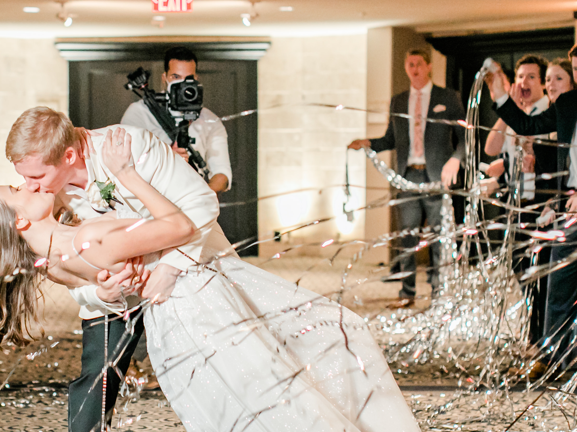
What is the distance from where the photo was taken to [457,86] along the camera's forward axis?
12.8 metres

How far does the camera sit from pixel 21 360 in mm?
5820

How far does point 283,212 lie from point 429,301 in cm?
612

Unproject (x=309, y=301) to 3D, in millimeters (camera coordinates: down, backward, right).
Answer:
(223, -3070, 53)

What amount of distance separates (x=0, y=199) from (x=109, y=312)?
41cm

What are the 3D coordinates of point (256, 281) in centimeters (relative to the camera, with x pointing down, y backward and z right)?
(18, -313, -9)

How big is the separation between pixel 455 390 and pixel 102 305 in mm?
2767

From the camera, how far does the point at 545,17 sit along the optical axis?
38.8 ft

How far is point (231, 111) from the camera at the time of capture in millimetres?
13727

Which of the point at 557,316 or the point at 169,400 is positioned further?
the point at 557,316

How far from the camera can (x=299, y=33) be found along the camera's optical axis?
13.4m

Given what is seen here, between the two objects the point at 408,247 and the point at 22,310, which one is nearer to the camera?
the point at 22,310

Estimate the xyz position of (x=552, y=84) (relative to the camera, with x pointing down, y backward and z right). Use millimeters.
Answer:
(-666, -6149, 1331)

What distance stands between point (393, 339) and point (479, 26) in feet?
21.4

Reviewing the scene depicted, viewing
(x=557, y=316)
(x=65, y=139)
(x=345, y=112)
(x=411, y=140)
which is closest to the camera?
(x=65, y=139)

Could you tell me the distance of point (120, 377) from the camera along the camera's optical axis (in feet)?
9.94

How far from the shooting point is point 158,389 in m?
5.34

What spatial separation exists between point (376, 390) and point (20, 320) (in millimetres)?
978

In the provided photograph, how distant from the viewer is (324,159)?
541 inches

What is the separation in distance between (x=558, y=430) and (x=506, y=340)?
2.41 feet

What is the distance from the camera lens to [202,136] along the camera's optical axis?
217 inches

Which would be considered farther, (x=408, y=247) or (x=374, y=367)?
(x=408, y=247)

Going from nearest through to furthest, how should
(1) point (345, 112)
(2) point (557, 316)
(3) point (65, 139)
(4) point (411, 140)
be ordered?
(3) point (65, 139) → (2) point (557, 316) → (4) point (411, 140) → (1) point (345, 112)
